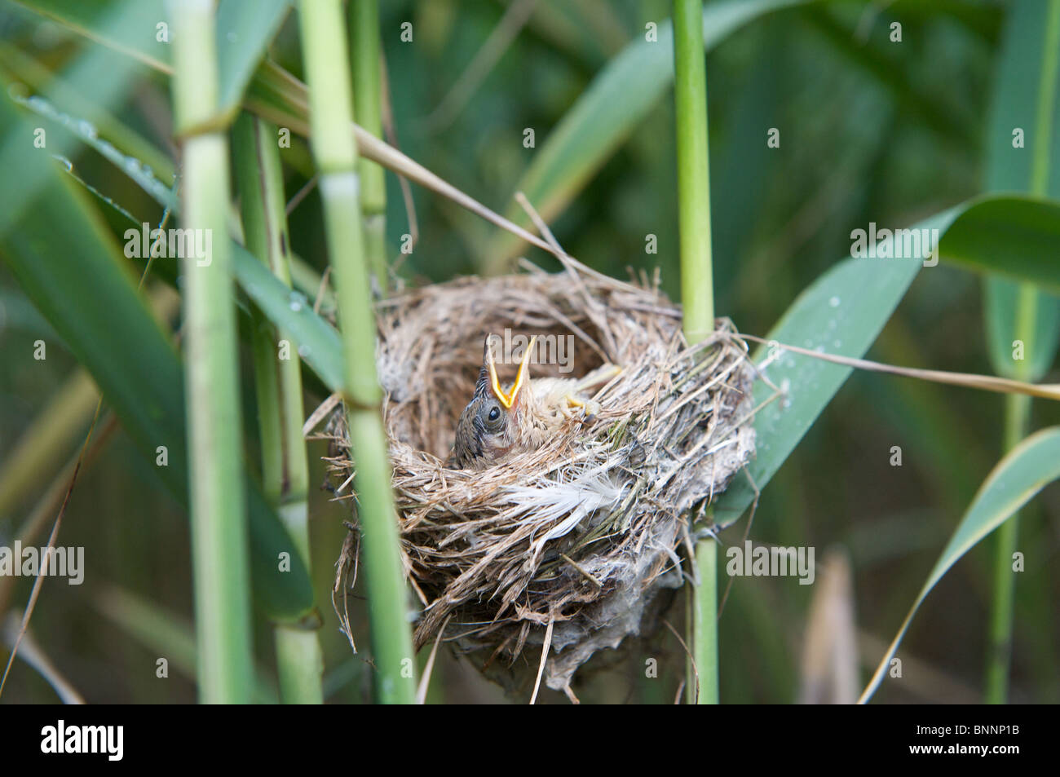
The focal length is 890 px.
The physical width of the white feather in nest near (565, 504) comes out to 1.0 centimeters.
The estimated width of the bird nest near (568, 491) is 8.8 centimeters.
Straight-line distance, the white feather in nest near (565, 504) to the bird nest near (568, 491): 0.3 centimeters.
